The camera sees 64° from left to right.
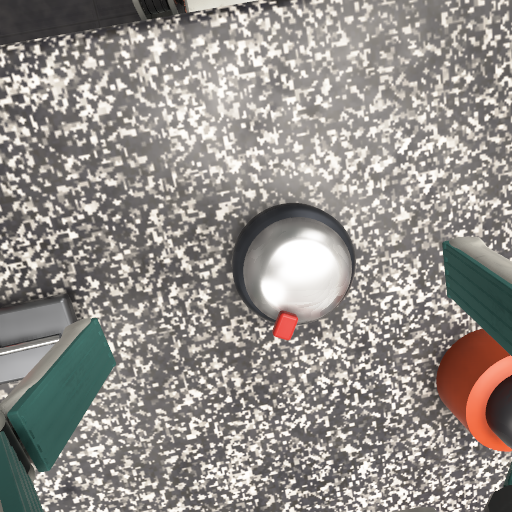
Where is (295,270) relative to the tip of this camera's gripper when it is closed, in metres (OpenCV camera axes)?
(0.026, -0.009, 0.154)

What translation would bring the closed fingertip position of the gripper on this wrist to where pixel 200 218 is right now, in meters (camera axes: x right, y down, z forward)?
(-0.054, -0.054, 0.187)

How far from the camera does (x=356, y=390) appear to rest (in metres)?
0.415

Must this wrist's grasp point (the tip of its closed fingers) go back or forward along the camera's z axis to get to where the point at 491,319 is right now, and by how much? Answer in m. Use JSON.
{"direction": "back", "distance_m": 0.040}

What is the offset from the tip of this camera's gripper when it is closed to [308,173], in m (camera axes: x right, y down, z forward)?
(0.041, -0.093, 0.186)

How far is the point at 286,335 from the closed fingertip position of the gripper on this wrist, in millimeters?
165

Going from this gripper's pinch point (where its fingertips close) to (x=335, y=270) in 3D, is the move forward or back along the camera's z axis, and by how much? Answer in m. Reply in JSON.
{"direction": "forward", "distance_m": 0.157}

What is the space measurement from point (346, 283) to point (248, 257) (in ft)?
0.276

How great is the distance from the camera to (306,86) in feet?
1.113

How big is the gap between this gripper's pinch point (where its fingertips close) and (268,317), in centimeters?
19.2

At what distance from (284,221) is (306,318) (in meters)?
0.083

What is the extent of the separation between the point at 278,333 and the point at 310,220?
0.095m

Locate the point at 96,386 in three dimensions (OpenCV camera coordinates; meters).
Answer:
(-0.063, 0.052, 0.161)

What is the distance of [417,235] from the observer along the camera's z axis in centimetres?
38.0

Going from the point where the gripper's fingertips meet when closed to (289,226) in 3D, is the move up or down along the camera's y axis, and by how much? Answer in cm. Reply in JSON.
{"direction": "up", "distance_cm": 4.4}

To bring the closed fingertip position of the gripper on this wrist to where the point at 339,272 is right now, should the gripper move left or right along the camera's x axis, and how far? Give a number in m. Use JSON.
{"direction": "right", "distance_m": 0.062}

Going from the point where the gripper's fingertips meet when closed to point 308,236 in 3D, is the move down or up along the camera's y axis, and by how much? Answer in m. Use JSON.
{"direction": "up", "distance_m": 0.036}

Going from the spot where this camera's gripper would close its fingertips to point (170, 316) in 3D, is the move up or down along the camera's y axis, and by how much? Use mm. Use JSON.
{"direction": "down", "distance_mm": 35}

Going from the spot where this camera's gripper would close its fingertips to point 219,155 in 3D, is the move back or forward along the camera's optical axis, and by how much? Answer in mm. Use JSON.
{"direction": "forward", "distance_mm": 175}

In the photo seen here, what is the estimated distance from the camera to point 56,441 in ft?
0.435
